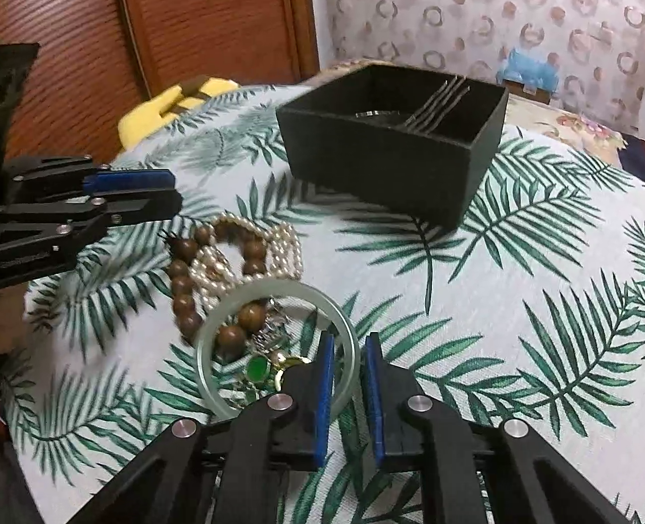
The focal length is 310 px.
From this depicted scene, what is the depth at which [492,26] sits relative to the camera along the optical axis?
1.251m

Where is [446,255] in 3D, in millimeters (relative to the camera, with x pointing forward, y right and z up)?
(159, 67, 4)

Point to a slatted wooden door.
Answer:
(123,26)

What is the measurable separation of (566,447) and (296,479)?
0.372ft

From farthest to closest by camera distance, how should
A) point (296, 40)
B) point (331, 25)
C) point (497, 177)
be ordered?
1. point (331, 25)
2. point (296, 40)
3. point (497, 177)

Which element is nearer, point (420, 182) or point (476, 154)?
point (476, 154)

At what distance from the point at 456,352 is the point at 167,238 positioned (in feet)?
0.570

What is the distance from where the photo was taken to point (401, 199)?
0.176 metres

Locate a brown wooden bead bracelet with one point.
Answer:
[183, 279]

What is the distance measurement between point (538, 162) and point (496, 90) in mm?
71

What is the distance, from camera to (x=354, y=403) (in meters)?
0.117

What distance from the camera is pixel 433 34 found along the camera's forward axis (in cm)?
149.8

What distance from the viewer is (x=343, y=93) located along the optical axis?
0.228 metres

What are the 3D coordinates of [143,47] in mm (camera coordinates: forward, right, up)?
(632, -539, 617)

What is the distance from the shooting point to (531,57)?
1241 mm

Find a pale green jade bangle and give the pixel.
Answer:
(276,339)

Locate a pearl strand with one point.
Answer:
[281, 242]

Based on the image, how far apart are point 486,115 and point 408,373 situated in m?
0.214

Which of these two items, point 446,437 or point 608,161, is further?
point 608,161

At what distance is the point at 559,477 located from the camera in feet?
0.134

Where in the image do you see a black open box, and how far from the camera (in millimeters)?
(391, 151), 155 millimeters

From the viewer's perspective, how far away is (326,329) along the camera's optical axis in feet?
0.466
